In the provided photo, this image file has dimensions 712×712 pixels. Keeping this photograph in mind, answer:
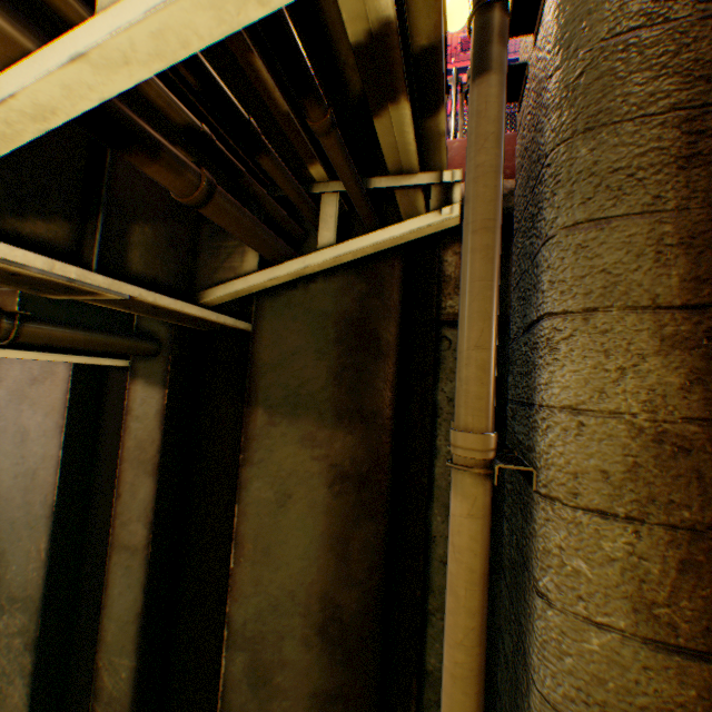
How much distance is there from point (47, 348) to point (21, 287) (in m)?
1.39

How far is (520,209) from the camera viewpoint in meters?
2.43

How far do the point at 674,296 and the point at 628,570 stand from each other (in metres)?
1.05

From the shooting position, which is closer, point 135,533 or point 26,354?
point 26,354

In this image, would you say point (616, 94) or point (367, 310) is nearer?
point (616, 94)

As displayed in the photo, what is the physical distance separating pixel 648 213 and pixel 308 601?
3563mm

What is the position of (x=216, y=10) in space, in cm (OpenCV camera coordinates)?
(-40, -98, 101)

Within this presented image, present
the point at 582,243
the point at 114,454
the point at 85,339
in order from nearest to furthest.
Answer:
1. the point at 582,243
2. the point at 85,339
3. the point at 114,454

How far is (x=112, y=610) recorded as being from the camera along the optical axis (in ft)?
11.9

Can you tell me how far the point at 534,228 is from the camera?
1928 mm

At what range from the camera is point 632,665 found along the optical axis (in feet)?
4.26

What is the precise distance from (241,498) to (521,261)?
10.1ft

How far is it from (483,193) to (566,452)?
1.36 metres

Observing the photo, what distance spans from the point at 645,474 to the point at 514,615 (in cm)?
122

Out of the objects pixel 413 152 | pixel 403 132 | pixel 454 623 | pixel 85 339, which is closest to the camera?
pixel 454 623

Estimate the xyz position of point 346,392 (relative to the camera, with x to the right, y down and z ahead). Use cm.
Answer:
(-8, 32, 319)

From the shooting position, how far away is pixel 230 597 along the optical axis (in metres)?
3.30

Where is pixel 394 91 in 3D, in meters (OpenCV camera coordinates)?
(0.21, -1.44, 1.93)

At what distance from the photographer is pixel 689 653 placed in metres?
1.25

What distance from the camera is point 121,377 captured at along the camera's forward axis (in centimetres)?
432

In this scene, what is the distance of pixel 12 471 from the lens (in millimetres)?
4176

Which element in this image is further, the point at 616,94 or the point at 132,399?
the point at 132,399

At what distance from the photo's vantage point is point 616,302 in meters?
1.43
